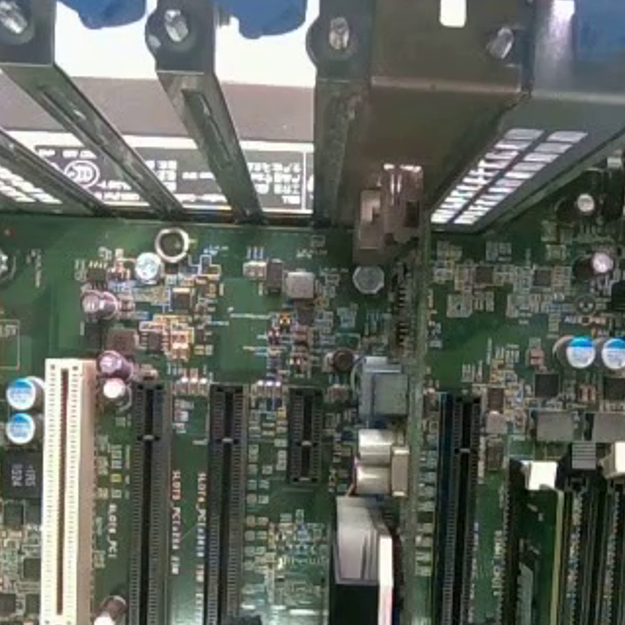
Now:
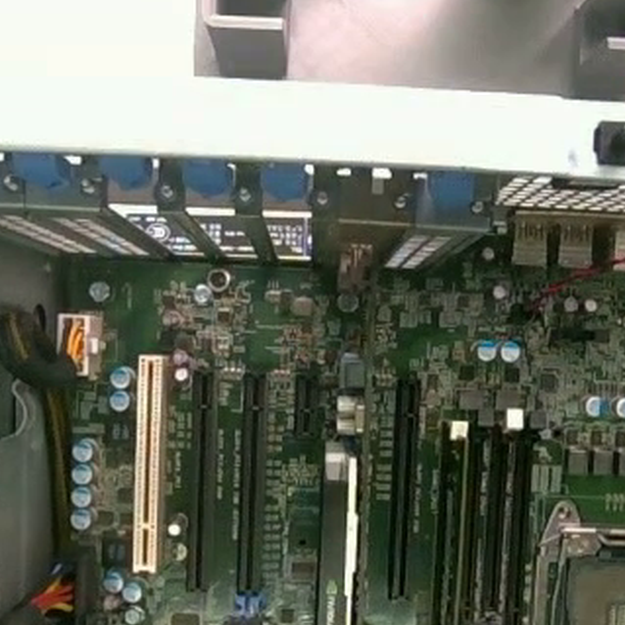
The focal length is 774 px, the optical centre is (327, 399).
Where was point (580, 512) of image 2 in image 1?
out of view
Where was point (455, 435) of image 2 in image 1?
[537, 483]
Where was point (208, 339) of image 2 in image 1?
[157, 335]
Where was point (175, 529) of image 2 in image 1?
[105, 624]
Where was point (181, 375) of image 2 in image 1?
[113, 389]
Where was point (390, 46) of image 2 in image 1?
out of view
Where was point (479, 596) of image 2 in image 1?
out of view
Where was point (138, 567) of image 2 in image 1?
out of view
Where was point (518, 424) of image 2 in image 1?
out of view
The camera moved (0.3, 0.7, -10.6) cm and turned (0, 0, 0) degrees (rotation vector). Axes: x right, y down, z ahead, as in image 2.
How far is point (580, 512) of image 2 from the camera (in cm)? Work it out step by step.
In image 1: out of view, so can't triangulate
Estimated depth ≈ 31.9 cm
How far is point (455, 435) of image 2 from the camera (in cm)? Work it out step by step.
In image 1: (537, 483)
Lens distortion: small
With the camera's turn undone = (537, 483) rotated by (0, 0, 0) degrees = (537, 483)
Shift in x = 537 − 455 = 82 px
Pixels from centre = 537 − 327 = 210 px
Depth = (focal length × move right − pixels from centre × move ahead) ÷ shift = (774 × 0.3 − 210 × (-10.6)) ÷ 82 = (232.2 − (-2226)) ÷ 82 = 2458.2 ÷ 82 = 30.0 cm
